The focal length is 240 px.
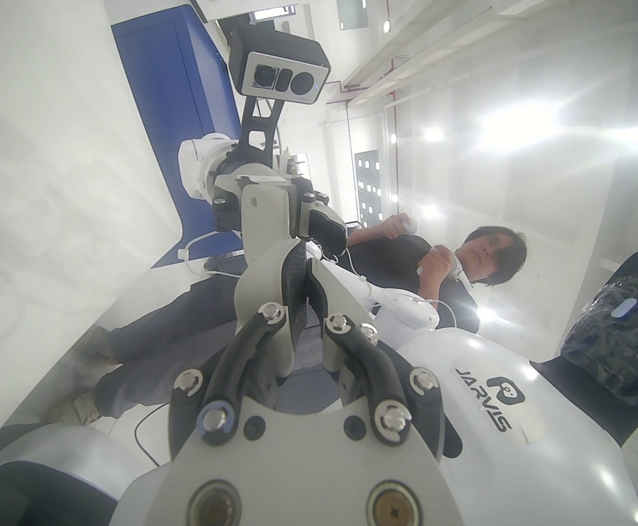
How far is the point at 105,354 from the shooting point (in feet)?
3.076

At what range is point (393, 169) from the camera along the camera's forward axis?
674.2 centimetres

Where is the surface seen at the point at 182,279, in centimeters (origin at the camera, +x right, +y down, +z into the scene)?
(-100.6, 13.2, 186.4)

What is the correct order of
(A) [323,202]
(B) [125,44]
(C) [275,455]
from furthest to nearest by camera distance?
(B) [125,44]
(A) [323,202]
(C) [275,455]

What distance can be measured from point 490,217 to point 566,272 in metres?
1.522

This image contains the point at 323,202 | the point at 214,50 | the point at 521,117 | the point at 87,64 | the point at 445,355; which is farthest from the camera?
the point at 521,117

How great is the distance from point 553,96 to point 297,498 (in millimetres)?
5139

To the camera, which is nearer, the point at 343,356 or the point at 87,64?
the point at 343,356

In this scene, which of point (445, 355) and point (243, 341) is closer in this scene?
point (243, 341)

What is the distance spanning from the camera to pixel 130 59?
535mm

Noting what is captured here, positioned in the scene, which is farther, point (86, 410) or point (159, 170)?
point (86, 410)

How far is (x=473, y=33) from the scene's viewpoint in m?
3.444

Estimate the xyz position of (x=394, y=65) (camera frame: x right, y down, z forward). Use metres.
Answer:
(2.075, -4.892, 5.643)

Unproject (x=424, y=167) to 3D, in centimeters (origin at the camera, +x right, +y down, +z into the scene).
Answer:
(280.8, -235.2, 576.5)

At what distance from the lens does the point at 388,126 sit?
6.512 metres

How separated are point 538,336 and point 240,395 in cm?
583.2

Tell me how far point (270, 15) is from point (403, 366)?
689.5cm

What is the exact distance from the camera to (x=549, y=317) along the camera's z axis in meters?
3.831

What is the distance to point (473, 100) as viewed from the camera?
4161 millimetres

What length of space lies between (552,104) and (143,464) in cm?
545.5

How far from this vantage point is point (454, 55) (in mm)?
4199

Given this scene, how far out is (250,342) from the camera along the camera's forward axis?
8.1cm

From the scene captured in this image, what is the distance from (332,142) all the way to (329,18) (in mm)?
2778
